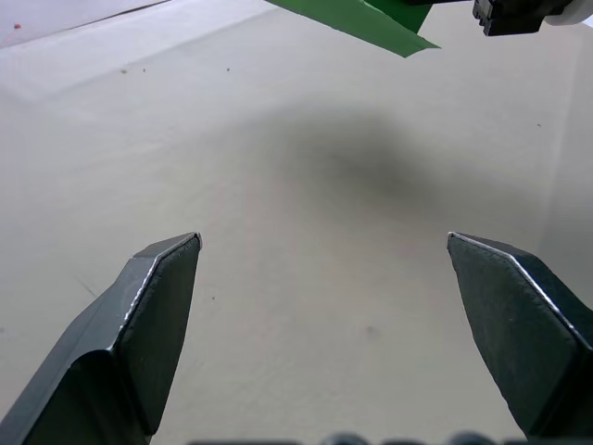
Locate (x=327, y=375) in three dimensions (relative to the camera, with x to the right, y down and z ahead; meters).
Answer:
(0.013, 0.066, 0.155)

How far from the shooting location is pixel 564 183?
0.873 ft

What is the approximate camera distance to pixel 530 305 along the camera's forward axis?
68 millimetres

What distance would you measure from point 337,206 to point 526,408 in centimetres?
15.7

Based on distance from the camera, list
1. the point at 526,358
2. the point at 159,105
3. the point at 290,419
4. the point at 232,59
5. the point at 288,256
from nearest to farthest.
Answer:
the point at 526,358 < the point at 290,419 < the point at 288,256 < the point at 159,105 < the point at 232,59

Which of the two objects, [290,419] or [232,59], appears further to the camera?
[232,59]

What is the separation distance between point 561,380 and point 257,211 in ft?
0.537

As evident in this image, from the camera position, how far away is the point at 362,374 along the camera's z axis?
156 mm

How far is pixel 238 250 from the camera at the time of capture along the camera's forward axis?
18.9cm

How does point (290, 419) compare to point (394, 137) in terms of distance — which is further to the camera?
point (394, 137)

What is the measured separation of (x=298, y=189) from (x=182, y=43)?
172 mm

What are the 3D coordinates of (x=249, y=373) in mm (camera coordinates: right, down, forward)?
(-20, 64, 151)

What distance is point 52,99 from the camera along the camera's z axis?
22.4 cm

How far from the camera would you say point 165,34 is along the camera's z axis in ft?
0.969

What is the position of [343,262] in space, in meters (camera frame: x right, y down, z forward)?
(0.025, 0.022, 0.192)

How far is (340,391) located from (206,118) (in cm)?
18.5

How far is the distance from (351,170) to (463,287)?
153 mm

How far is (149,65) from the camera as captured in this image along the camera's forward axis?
26.7 centimetres

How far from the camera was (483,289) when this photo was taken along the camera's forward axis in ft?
0.282

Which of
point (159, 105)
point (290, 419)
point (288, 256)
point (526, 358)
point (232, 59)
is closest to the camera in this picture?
point (526, 358)

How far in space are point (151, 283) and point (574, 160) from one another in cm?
33.9

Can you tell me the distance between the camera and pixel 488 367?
83 millimetres
